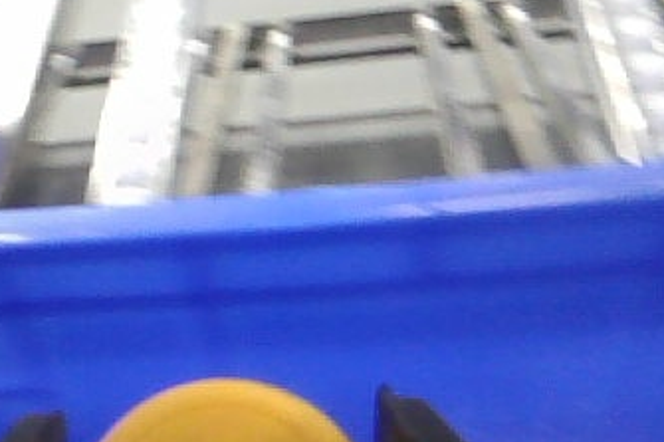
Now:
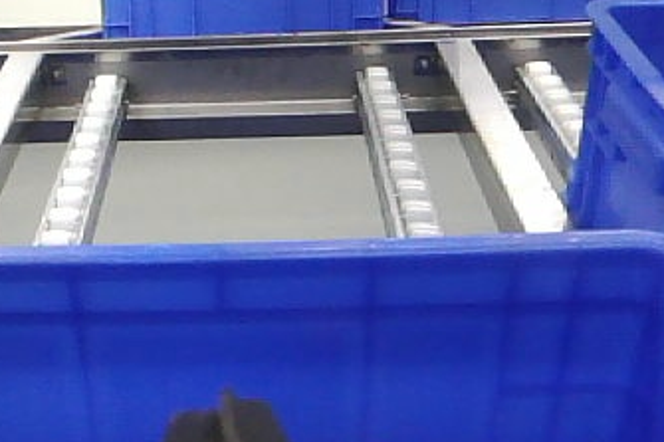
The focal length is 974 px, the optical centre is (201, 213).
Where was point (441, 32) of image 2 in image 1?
out of view
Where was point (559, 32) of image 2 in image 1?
out of view
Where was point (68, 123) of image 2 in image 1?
out of view
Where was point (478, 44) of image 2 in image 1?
out of view
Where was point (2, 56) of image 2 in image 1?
out of view
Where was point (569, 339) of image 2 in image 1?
out of view
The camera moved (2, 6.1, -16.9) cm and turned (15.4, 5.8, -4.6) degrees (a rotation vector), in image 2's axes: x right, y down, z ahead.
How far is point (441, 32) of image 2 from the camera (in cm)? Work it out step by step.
Same point in image 1: out of view, so can't triangulate
Estimated depth ≈ 112.9 cm
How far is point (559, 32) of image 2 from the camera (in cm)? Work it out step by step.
Same point in image 1: out of view, so can't triangulate
Estimated depth ≈ 110.1 cm
